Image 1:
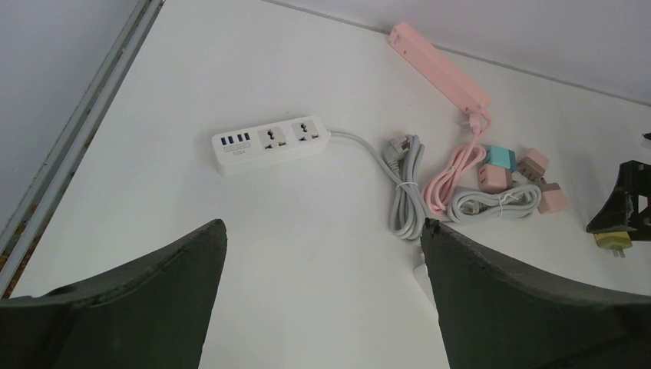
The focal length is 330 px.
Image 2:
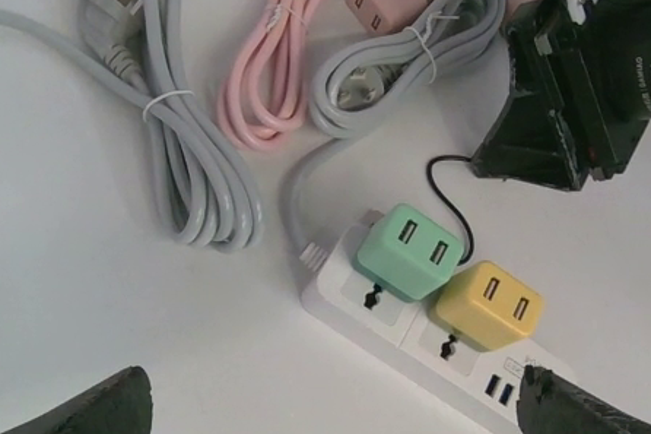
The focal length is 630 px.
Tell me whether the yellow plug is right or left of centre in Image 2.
Right.
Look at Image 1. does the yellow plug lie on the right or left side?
Right.
